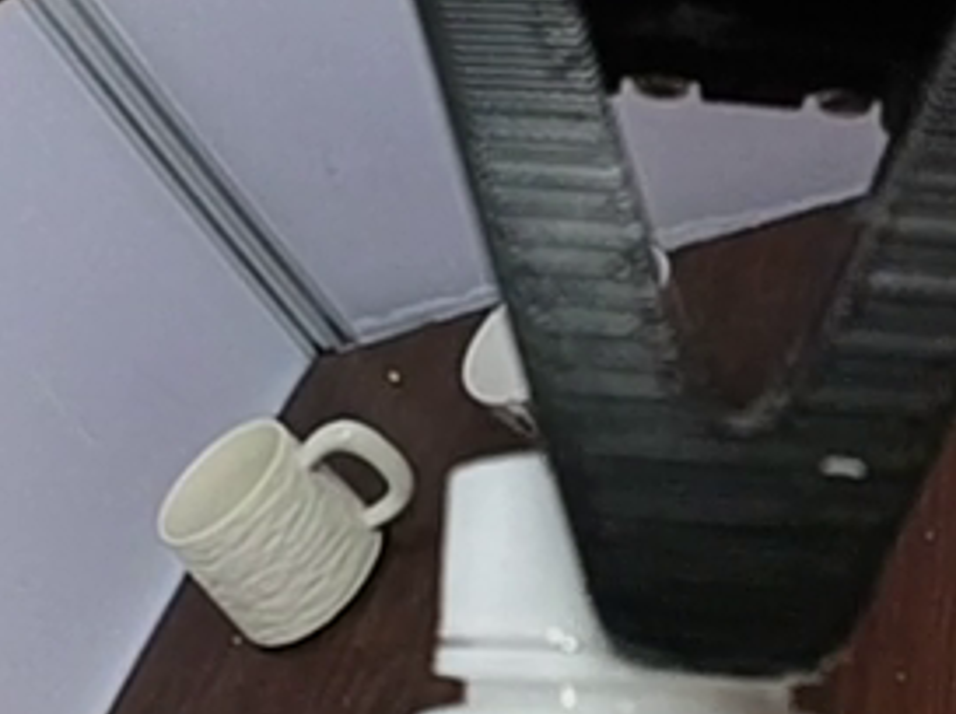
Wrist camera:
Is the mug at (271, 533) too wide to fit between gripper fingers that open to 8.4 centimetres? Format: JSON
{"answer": true}

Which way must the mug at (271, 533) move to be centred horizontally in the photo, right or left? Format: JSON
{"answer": "right"}

